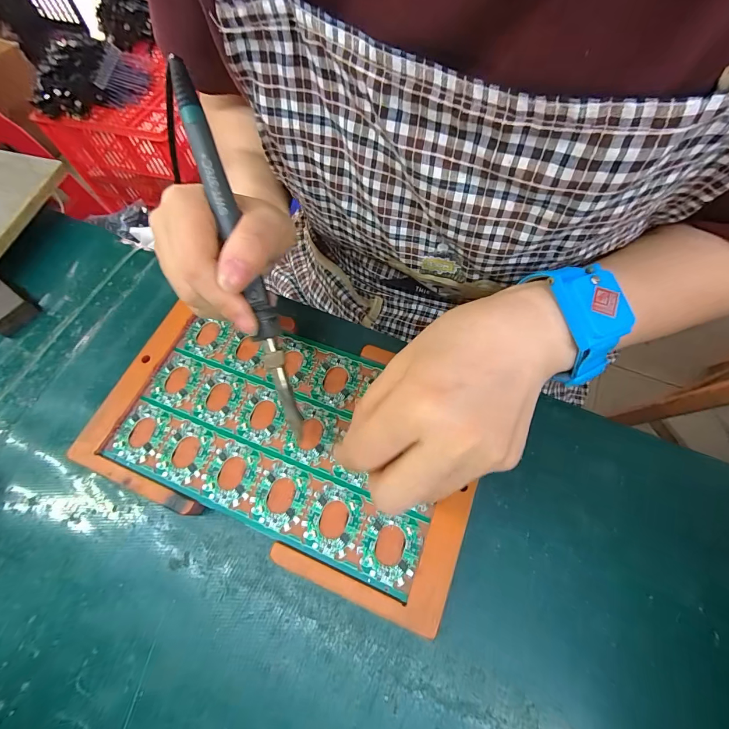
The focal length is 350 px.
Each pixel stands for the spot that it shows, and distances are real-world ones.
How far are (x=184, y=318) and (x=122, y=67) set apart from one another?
3.984 ft

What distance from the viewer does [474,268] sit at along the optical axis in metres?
0.211

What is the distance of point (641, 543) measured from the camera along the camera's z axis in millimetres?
195

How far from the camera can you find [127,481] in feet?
0.685

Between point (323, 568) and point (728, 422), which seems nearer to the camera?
point (323, 568)

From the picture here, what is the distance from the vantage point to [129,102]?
3.166 ft

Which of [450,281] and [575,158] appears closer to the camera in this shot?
[575,158]

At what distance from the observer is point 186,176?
1.046 metres

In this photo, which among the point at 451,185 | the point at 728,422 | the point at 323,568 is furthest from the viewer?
the point at 728,422

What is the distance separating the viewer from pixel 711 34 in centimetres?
10.7

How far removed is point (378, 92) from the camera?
0.495 feet

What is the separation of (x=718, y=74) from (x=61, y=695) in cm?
38.3

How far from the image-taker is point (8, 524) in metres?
0.214

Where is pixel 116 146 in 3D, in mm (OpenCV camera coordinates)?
(-748, -659, 1052)

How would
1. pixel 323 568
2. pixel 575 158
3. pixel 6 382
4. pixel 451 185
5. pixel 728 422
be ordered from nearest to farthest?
pixel 575 158 < pixel 451 185 < pixel 323 568 < pixel 6 382 < pixel 728 422

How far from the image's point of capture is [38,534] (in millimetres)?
211

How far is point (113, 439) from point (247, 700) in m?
0.165

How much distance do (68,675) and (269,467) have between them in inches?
5.55

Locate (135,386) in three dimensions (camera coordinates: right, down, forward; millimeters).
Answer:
(-155, 15, 236)

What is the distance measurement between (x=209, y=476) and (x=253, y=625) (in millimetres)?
84

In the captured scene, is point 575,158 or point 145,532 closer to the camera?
point 575,158

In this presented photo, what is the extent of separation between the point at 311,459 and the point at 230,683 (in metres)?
0.117

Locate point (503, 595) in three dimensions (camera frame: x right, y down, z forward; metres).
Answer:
(0.076, 0.127, 0.191)
